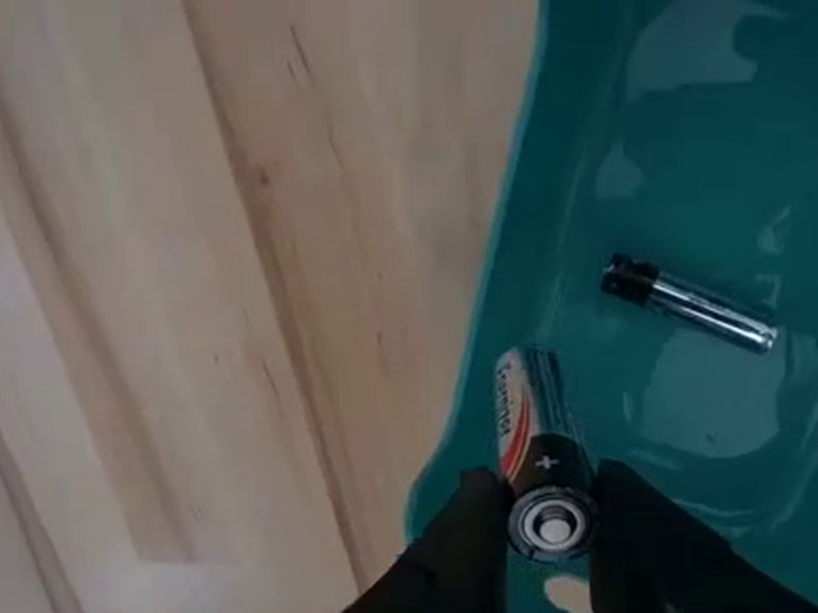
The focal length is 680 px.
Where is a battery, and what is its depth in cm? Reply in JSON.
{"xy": [542, 452], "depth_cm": 9.6}
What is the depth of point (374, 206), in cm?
18.9
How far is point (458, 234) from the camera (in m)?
0.185
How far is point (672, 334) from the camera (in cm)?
17.3
